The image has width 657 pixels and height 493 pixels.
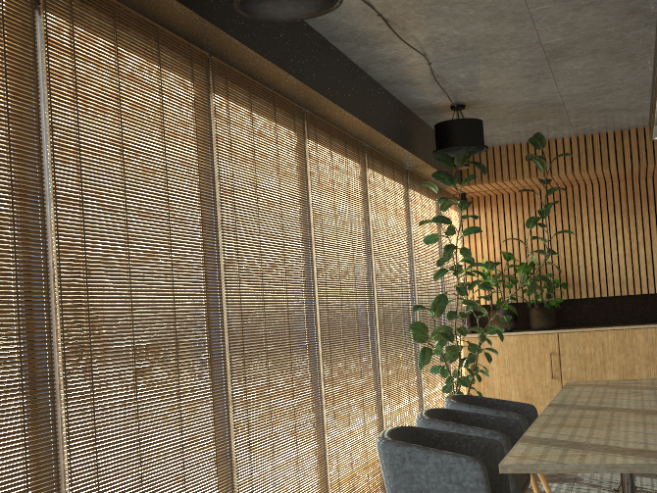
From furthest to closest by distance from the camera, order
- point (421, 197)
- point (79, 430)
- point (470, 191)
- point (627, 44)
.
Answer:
point (470, 191)
point (421, 197)
point (627, 44)
point (79, 430)

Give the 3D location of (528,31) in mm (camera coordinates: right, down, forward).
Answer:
(1392, -1496, 6158)

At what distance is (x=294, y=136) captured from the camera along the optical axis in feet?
19.5

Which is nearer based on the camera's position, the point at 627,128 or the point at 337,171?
the point at 337,171

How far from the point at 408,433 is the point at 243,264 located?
4.51 ft

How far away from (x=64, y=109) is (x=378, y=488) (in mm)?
4577

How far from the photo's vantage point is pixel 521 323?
11436 mm

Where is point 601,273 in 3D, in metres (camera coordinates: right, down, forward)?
(3.43, 0.35, 10.95)

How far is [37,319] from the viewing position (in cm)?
321

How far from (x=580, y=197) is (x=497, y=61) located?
493 cm

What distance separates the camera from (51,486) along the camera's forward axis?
10.5 feet

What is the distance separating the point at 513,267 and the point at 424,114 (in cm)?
334

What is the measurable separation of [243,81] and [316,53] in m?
0.76

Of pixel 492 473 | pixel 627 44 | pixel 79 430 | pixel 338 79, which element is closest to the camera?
pixel 79 430

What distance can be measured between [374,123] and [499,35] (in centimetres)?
125

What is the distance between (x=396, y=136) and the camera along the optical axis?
7.64 meters

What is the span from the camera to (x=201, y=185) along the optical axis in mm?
4570

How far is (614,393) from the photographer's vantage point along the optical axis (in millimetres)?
6119

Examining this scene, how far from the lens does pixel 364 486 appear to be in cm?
671

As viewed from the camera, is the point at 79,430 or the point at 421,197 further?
the point at 421,197

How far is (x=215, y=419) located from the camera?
4464mm

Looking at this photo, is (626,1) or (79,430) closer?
(79,430)

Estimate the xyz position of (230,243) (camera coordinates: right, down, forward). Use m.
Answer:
(-0.54, -0.02, 4.84)
